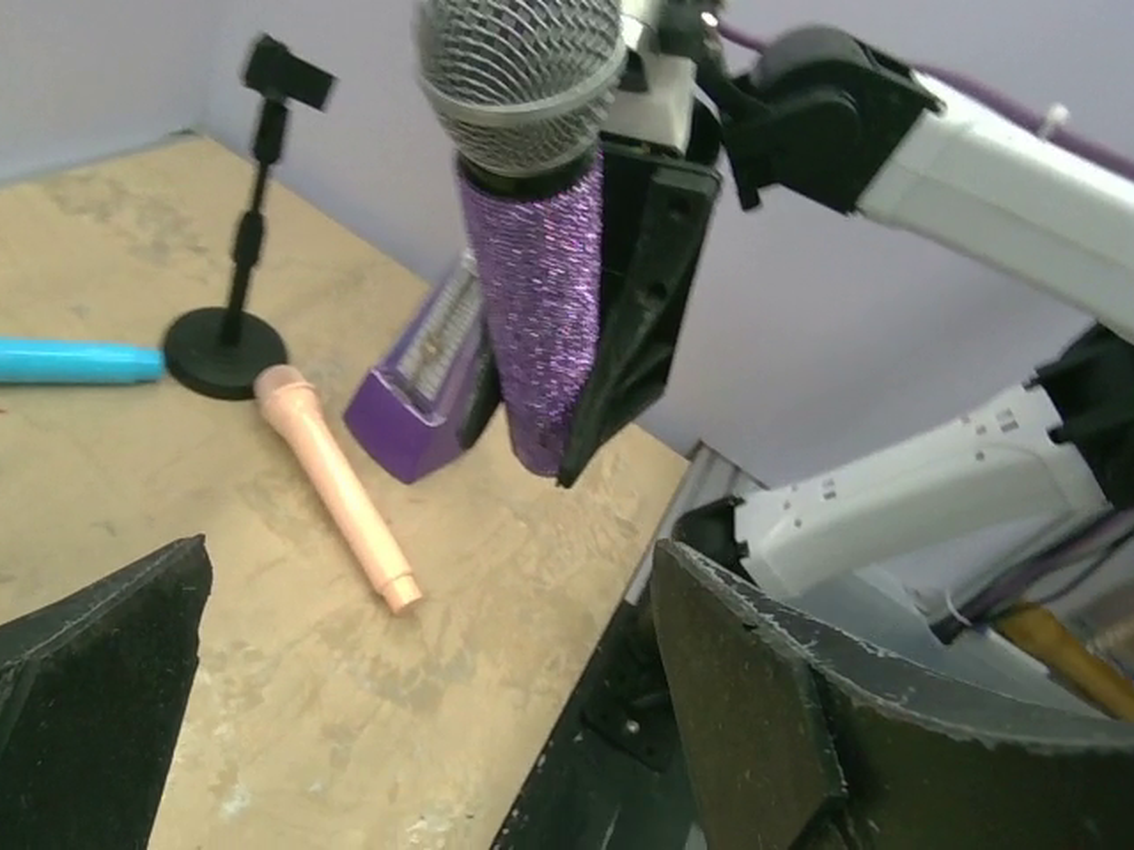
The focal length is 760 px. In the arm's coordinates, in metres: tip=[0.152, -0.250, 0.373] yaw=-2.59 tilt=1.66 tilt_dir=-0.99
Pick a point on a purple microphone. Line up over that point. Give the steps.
Purple microphone: pixel (523, 57)
Going straight down, the gripper lands: below the image
Offset right in the image: about -0.003 m
Offset up in the image: about 0.086 m
Image right, in the arm's axes = (cos(yaw), sin(yaw)) = (cos(-2.59), sin(-2.59)) = (-0.852, -0.524)
Image up, in the arm's axes = (-sin(yaw), cos(yaw)) = (0.524, -0.852)
Move = offset right * image right + offset up * image up = -0.003 * (-0.852, -0.524) + 0.086 * (0.524, -0.852) = (0.048, -0.072) m
Goal = tip + move = (0.152, -0.250) + (0.048, -0.072) = (0.200, -0.322) m
Distance to move = sqrt(0.048^2 + (-0.072)^2) = 0.087 m
Already lined up (within 0.02 m)? 0.087 >= 0.02, so no
